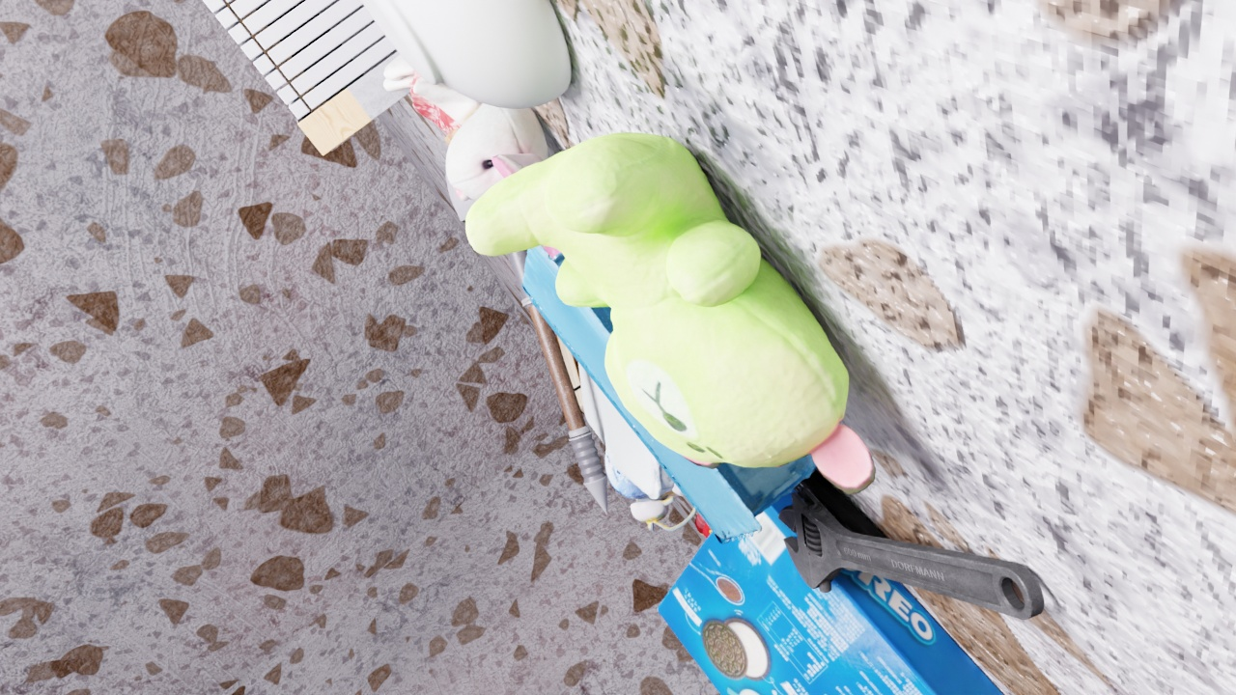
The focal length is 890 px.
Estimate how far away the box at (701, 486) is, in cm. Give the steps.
Endpoints: (526, 252), (808, 477)
Real span: about 23.6 cm
Apparent span = sqrt((808 - 526)^2 + (477 - 252)^2) = 361 px
Depth = focal length * real span / apparent span = 890 * 23.6 / 361 = 58.2 cm
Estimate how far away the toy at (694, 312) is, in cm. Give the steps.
Endpoints: (544, 160), (862, 490)
Real span: about 22.1 cm
Apparent span = sqrt((862 - 544)^2 + (490 - 160)^2) = 458 px
Depth = focal length * real span / apparent span = 890 * 22.1 / 458 = 42.9 cm
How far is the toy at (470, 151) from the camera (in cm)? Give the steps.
Endpoints: (397, 57), (478, 198)
Real span: about 12.1 cm
Apparent span = sqrt((478 - 397)^2 + (198 - 57)^2) = 163 px
Depth = focal length * real span / apparent span = 890 * 12.1 / 163 = 66.1 cm
